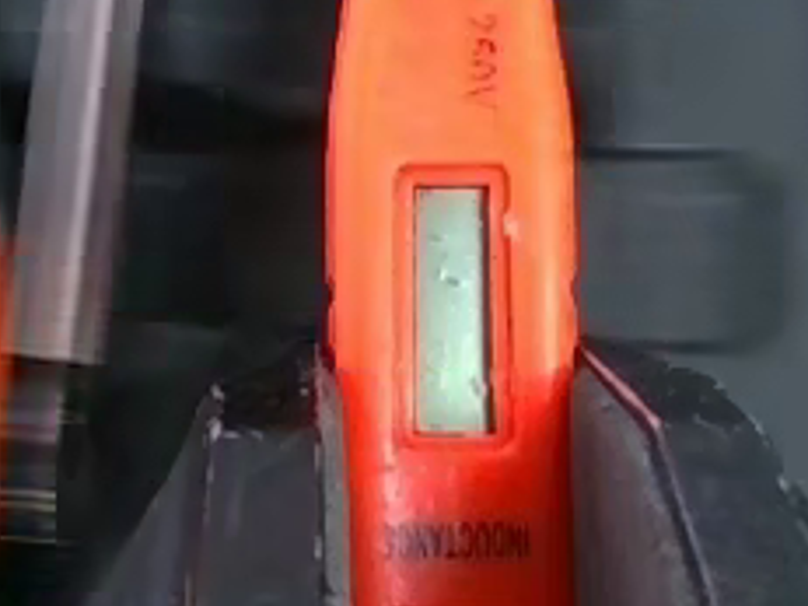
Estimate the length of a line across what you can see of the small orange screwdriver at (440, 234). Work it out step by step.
Physical span ~ 1.7 cm
Edges: (331, 236), (576, 233)
Span in pixels = sqrt((576 - 331)**2 + (236 - 233)**2) = 245 px
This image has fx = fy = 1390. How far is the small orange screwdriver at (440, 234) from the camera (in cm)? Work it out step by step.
Distance = focal length * physical span / span in pixels = 1390 * 1.7 / 245 = 9.6 cm
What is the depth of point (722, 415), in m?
0.084
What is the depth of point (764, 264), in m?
0.119
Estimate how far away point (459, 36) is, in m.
0.098
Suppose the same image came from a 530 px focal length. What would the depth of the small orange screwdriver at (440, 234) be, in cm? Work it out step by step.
Distance = focal length * physical span / span in pixels = 530 * 1.7 / 245 = 3.7 cm
